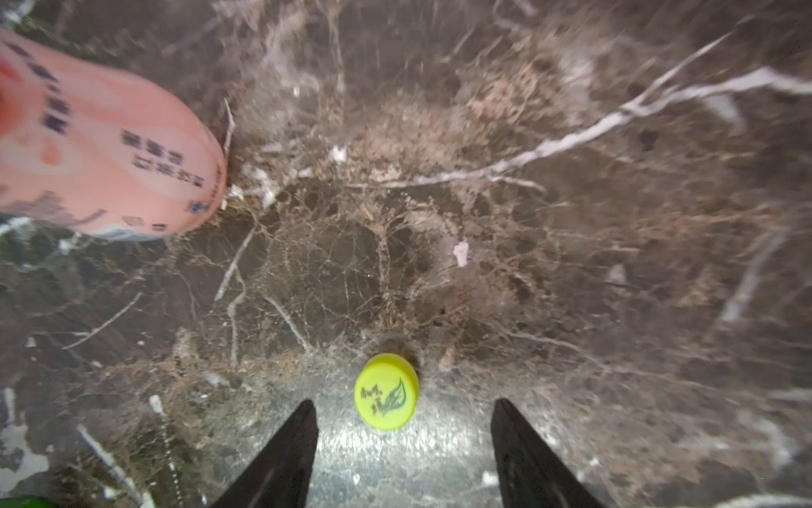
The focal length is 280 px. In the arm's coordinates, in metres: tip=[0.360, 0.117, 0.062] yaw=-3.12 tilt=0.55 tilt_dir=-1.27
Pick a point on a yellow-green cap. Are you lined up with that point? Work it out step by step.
Yellow-green cap: pixel (387, 385)
Spot straight below the gripper: (418, 376)
Error right in the image ≈ -0.014 m
Error up in the image ≈ -0.003 m
Image right, in the arm's axes = (cos(yaw), sin(yaw)) = (cos(-3.12), sin(-3.12)) = (-1.000, -0.022)
Image up, in the arm's axes = (-sin(yaw), cos(yaw)) = (0.022, -1.000)
Move = error right * image right + error up * image up = -0.014 * (-1.000, -0.022) + (-0.003) * (0.022, -1.000) = (0.014, 0.003) m
New position = tip + move = (0.360, 0.117) + (0.014, 0.003) = (0.374, 0.120) m
Distance to move = sqrt(0.014^2 + 0.003^2) = 0.014 m
Lined up (within 0.02 m)? 0.014 < 0.02, so yes
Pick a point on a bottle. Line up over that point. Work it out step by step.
Bottle: pixel (114, 161)
Spot straight below the gripper: (418, 376)
Error right in the image ≈ -0.101 m
Error up in the image ≈ 0.081 m
Image right, in the arm's axes = (cos(yaw), sin(yaw)) = (cos(-3.12), sin(-3.12)) = (-1.000, -0.022)
Image up, in the arm's axes = (-sin(yaw), cos(yaw)) = (0.022, -1.000)
Move = error right * image right + error up * image up = -0.101 * (-1.000, -0.022) + 0.081 * (0.022, -1.000) = (0.103, -0.079) m
New position = tip + move = (0.360, 0.117) + (0.103, -0.079) = (0.463, 0.038) m
Distance to move = sqrt(0.103^2 + (-0.079)^2) = 0.130 m
Lined up already (within 0.02 m)? 0.130 >= 0.02, so no
